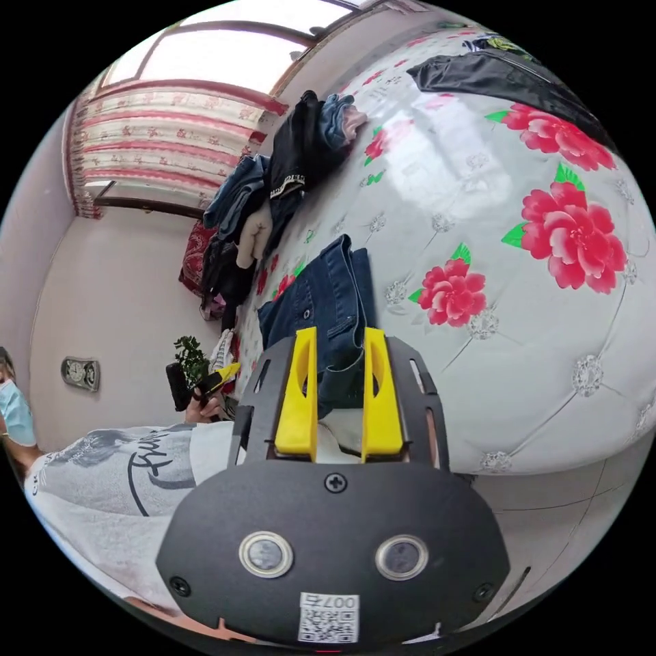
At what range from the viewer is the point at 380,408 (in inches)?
2.77

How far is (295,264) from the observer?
1.653 feet

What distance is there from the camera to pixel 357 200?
318 mm

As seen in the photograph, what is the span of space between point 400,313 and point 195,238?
70.17 inches

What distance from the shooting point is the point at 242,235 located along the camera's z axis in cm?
64.2

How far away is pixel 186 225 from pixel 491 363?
259.1cm

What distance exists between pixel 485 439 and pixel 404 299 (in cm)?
17.3

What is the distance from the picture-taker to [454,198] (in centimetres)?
16.6

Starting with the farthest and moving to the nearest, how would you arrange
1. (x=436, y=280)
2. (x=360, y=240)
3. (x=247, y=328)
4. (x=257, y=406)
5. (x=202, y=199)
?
(x=202, y=199) > (x=247, y=328) > (x=360, y=240) > (x=436, y=280) > (x=257, y=406)

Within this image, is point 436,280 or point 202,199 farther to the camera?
point 202,199

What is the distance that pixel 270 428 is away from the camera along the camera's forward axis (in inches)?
2.53

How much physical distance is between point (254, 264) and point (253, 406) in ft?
3.417

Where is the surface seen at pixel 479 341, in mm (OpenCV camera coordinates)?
(137, 6, 145)

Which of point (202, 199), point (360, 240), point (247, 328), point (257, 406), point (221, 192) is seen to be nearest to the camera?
point (257, 406)

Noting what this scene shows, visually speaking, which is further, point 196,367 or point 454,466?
point 196,367

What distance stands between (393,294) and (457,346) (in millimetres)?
104

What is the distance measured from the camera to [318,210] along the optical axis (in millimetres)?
450

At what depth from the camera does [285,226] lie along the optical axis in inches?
25.88

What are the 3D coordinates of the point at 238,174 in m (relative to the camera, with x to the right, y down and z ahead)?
(-0.304, -0.530, 0.459)

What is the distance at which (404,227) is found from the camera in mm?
226

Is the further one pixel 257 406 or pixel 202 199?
pixel 202 199

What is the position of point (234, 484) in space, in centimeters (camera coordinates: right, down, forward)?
(-2.8, 4.4, 4.2)

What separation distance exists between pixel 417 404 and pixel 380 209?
307 millimetres
